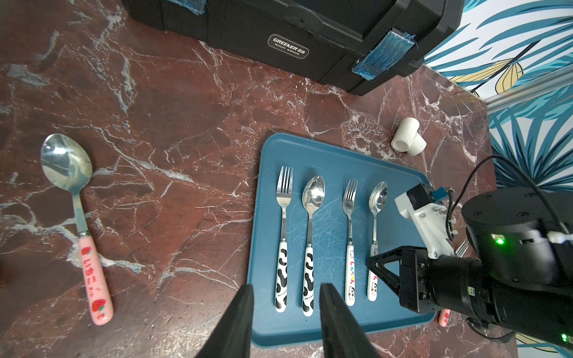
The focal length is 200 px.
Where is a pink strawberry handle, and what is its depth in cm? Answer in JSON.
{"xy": [96, 286], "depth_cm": 19.4}
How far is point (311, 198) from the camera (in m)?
0.295
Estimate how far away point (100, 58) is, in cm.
23.3
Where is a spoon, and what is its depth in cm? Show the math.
Location: (66, 164)
Edges: (56, 133), (110, 298)
Size in the image = sqrt((110 - 56)^2 + (298 - 133)^2) = 174 px
True size: about 16.1 cm
Depth = focal length * true size / size in the image = 200 * 16.1 / 174 = 18.5 cm
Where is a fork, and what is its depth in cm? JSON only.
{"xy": [285, 179], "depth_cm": 29.5}
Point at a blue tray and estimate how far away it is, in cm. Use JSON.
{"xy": [315, 158], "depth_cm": 33.0}
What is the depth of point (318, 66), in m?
0.318
